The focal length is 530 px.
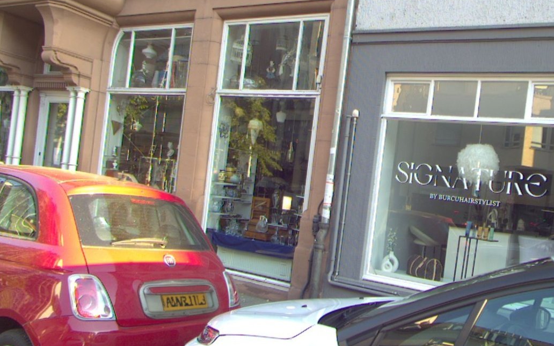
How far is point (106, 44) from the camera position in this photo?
986 cm

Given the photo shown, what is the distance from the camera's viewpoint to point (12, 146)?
12935 millimetres

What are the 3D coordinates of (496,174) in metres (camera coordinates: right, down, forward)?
(2.50, 0.01, 5.75)

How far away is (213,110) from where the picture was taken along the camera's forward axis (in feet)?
27.6

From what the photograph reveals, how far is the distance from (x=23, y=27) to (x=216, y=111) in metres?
4.37

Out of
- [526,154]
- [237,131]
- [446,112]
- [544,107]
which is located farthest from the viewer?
[526,154]

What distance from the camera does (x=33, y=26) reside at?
414 inches

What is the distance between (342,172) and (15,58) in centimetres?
679

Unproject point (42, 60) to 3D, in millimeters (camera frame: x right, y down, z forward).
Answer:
(-4294, -1995, 10778)

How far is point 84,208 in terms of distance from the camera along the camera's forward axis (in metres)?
3.45

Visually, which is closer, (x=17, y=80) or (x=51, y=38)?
(x=51, y=38)

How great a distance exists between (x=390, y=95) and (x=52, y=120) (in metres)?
7.12

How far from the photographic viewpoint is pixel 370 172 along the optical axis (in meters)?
6.59

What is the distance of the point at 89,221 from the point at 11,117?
9.84m

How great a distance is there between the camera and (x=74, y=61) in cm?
946

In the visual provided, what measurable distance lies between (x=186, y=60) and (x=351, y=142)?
3859 millimetres

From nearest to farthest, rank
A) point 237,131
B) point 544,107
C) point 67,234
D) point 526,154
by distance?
point 67,234 → point 544,107 → point 237,131 → point 526,154

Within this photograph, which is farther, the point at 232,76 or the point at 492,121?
the point at 232,76

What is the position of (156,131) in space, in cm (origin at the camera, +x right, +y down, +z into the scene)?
(-343, -115, 1627)

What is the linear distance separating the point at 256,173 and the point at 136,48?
2.89 meters

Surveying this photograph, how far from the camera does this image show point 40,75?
1075cm

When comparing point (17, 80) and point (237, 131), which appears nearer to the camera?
point (237, 131)

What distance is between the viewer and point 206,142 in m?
8.35
